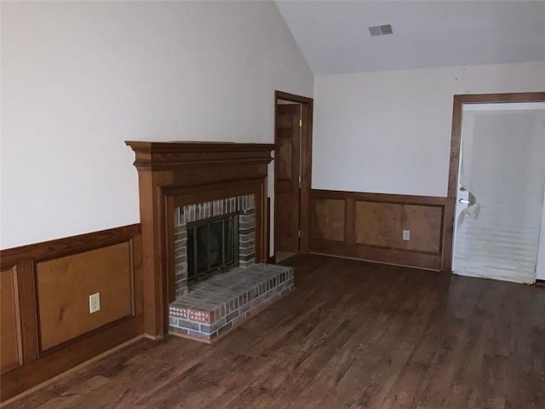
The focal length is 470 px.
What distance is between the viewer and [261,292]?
4004 millimetres

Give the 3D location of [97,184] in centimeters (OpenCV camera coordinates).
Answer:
(-111, -13, 300)

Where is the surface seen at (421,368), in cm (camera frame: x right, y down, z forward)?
(96, 105, 302)

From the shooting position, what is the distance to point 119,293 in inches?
127

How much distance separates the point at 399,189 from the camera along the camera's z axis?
5.46 m

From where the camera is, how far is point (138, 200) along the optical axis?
3287 mm

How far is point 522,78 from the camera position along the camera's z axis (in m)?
4.74

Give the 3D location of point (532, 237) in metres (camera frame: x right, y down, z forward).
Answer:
(2.66, 0.34, 4.82)

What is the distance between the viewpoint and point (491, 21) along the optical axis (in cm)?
430

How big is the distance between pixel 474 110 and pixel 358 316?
102 inches

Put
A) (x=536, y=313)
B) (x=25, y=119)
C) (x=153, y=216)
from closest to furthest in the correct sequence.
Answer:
(x=25, y=119) → (x=153, y=216) → (x=536, y=313)

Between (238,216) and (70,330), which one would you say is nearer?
(70,330)

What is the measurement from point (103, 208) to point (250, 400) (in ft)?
4.95

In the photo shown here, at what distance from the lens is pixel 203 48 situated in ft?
12.7

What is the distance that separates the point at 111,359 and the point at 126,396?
503 mm

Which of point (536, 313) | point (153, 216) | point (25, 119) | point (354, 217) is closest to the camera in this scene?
point (25, 119)

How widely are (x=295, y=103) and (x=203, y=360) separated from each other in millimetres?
3578

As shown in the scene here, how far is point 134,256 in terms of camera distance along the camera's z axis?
3.31 m

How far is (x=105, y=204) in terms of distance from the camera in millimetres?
3066

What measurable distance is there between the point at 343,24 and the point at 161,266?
308 cm

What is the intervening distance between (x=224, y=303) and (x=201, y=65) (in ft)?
6.35

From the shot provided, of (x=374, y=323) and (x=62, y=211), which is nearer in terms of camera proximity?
(x=62, y=211)

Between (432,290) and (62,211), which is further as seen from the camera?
(432,290)
